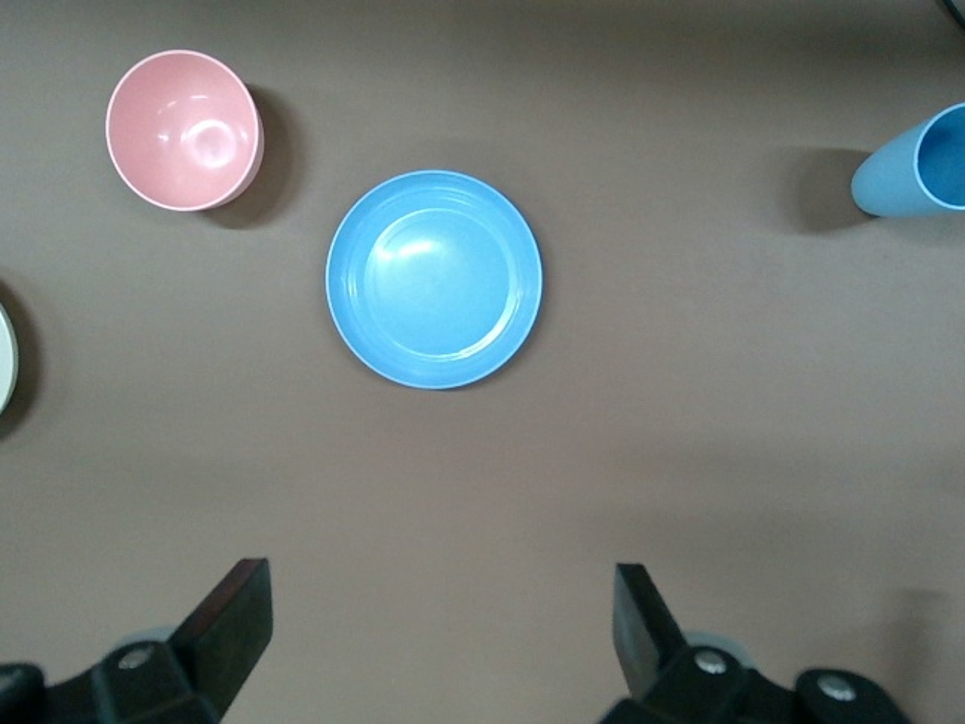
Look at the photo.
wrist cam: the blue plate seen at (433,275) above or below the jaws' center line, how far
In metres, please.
Up: 0.098 m.
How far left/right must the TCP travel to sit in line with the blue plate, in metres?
Left: 0.035 m.
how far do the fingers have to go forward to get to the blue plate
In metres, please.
0.402 m.
